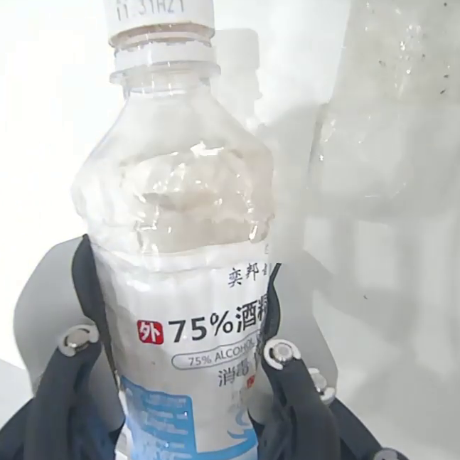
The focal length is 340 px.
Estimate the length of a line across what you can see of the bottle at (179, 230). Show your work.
Real span: about 5.1 cm
Endpoints: (88, 232), (268, 230)
Span in the image = sqrt((268 - 88)^2 + (232 - 230)^2) = 180 px
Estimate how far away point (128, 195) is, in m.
0.084
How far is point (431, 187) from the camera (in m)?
0.118
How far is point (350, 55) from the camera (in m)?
0.110
